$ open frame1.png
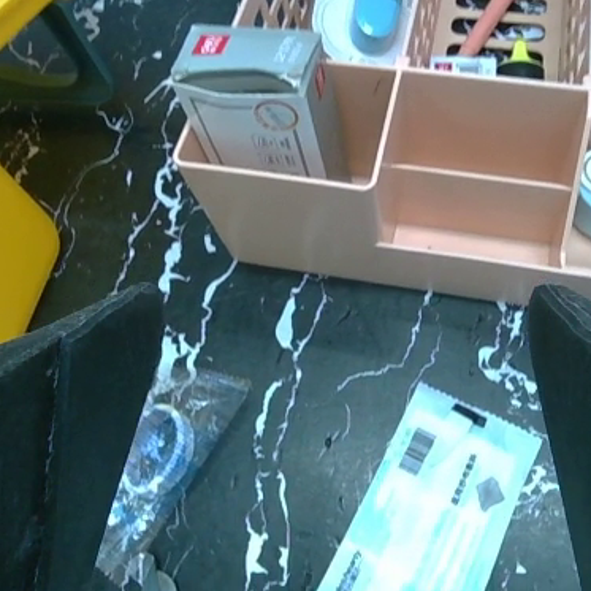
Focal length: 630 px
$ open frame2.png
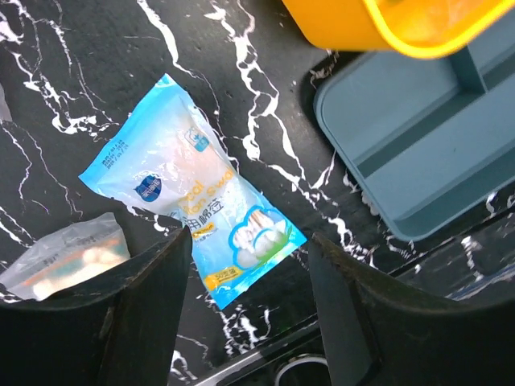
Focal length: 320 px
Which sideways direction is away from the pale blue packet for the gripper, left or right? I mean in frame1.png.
Left
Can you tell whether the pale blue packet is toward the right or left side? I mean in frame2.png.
Left
